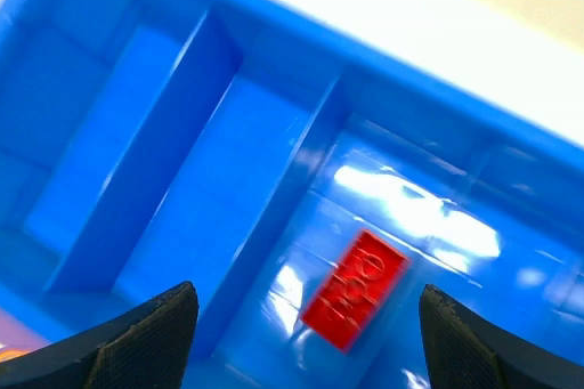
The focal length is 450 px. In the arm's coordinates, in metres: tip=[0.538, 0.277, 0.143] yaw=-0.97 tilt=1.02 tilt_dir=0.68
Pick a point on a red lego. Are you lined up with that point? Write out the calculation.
Red lego: pixel (354, 290)
Going straight down, the gripper lands at: (338, 298)
Offset right in the picture ≈ 0.009 m
Offset up in the picture ≈ 0.005 m
Picture right, in the arm's axes = (cos(yaw), sin(yaw)) = (cos(-0.97), sin(-0.97)) = (0.565, -0.825)
Picture up, in the arm's axes = (-sin(yaw), cos(yaw)) = (0.825, 0.565)
Move = offset right × picture right + offset up × picture up = 0.009 × (0.565, -0.825) + 0.005 × (0.825, 0.565) = (0.009, -0.005) m
Target = tip + move = (0.538, 0.277) + (0.009, -0.005) = (0.547, 0.272) m
Length of the move = √(0.009² + (-0.005)²) = 0.010 m
Lined up (within 0.02 m)? 0.010 < 0.02, so yes
